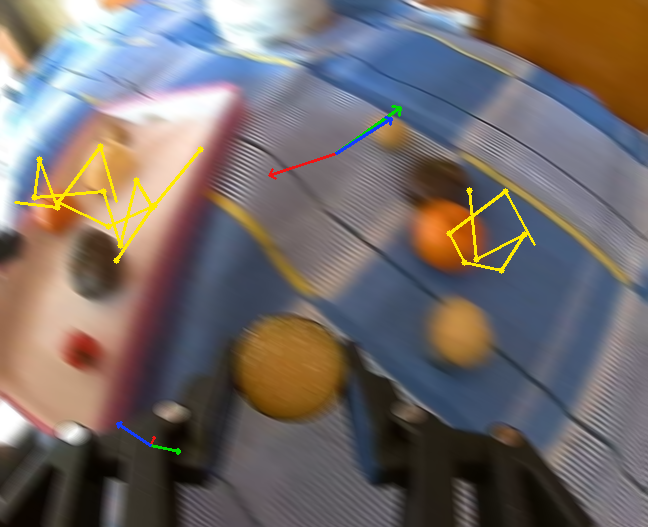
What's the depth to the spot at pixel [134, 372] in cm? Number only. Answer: 16.1
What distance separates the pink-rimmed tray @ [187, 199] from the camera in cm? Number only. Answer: 20.2
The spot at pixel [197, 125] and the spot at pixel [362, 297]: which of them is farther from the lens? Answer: spot at pixel [197, 125]
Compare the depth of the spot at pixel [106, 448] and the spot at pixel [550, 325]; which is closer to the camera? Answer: spot at pixel [106, 448]
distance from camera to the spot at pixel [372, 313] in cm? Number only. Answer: 18.5
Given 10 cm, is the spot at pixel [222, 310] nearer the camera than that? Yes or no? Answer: No
